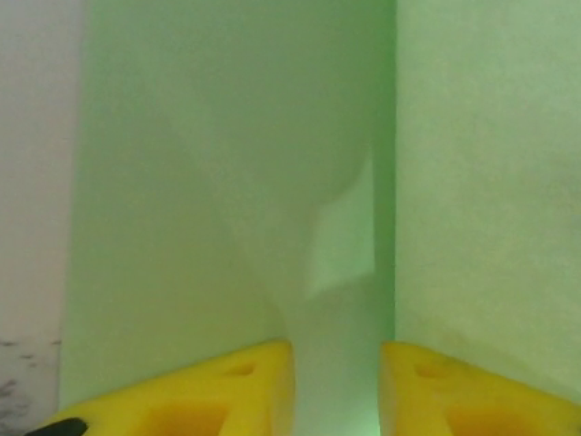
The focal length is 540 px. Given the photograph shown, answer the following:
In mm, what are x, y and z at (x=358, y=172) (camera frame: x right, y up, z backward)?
(11, 7, -86)

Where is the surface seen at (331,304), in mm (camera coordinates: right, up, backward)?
(7, -15, -95)

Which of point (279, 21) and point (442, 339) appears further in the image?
point (442, 339)

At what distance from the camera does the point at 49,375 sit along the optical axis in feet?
0.217

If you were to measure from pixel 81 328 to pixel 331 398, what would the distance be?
57mm

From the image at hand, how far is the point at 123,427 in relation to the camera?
6.5 cm

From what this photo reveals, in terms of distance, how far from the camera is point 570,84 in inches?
2.74

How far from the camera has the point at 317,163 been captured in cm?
7.9

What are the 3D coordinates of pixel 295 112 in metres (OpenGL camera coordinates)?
(0.001, 0.014, -0.073)

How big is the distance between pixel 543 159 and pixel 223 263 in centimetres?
4.7

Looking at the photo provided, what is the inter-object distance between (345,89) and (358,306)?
0.043 metres

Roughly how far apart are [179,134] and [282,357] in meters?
0.039

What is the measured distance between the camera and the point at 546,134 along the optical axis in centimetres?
7.1

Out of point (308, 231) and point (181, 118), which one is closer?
point (181, 118)

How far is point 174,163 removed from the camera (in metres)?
0.065

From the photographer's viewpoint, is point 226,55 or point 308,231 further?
point 308,231

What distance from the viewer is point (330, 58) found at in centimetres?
7.3

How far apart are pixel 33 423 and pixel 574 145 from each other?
0.255 feet

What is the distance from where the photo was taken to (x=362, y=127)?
8.2cm

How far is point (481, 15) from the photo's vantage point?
0.074 m
